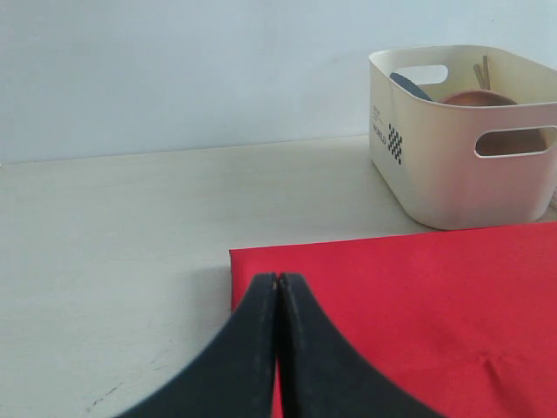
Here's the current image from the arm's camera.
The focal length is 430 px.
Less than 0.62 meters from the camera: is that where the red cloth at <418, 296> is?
yes
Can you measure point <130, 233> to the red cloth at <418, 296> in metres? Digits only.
0.312
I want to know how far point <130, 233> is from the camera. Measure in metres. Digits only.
0.484
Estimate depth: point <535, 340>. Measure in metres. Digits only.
0.324
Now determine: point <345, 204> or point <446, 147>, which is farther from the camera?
point <345, 204>
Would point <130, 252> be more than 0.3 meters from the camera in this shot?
yes
